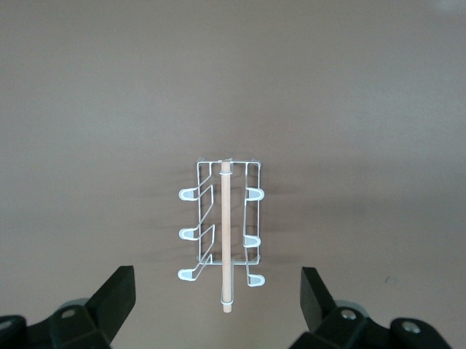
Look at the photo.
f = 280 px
<question>The cup holder at (226, 233): still ahead of the fingertips after they advance 22 in in the direction they face?
Options: No | Yes</question>
<answer>No</answer>
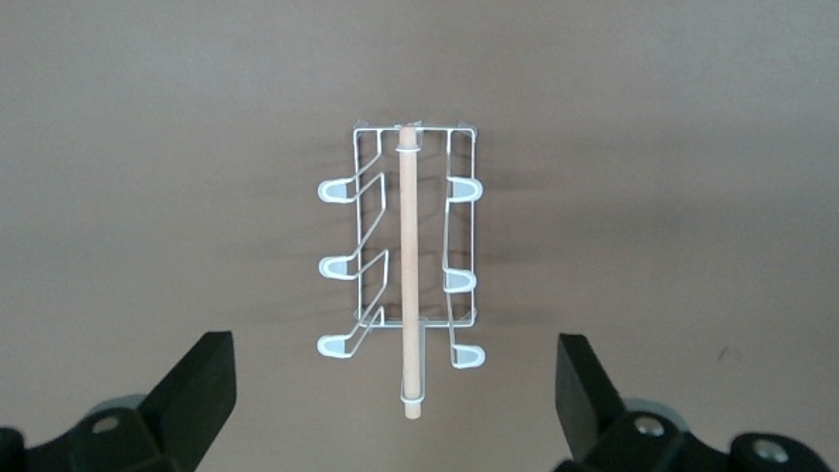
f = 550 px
<question>The cup holder at (404, 260): still ahead of the fingertips after they advance 20 in in the direction they face?
Options: Yes | No</question>
<answer>No</answer>
